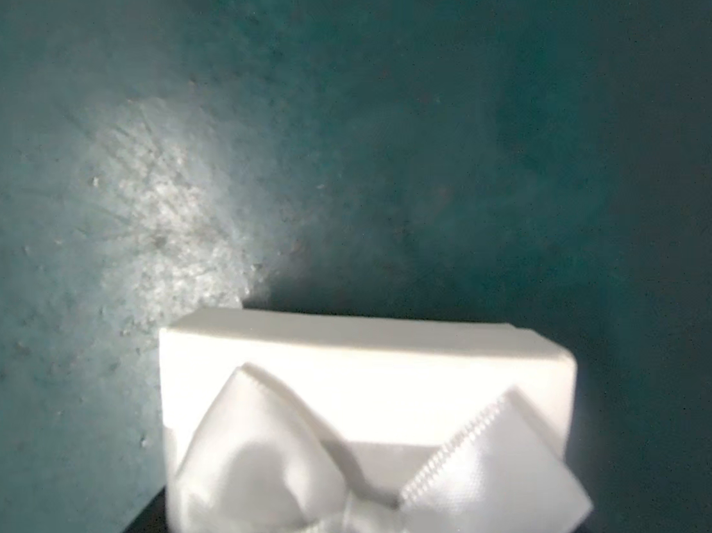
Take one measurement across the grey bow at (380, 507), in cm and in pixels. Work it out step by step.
Physical size ≈ 7.0 cm
Opposite edges: (169, 507), (590, 507)
Size in the image = 590 - 169 = 421 px
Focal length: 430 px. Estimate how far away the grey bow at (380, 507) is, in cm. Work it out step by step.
Distance from the camera = focal length · physical size / size in the image = 430 · 7.0 / 421 = 7.1 cm
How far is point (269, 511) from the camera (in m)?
0.07
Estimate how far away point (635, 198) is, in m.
0.10
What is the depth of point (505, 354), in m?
0.07
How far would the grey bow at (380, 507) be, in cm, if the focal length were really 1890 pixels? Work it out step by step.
Distance from the camera = focal length · physical size / size in the image = 1890 · 7.0 / 421 = 31.4 cm
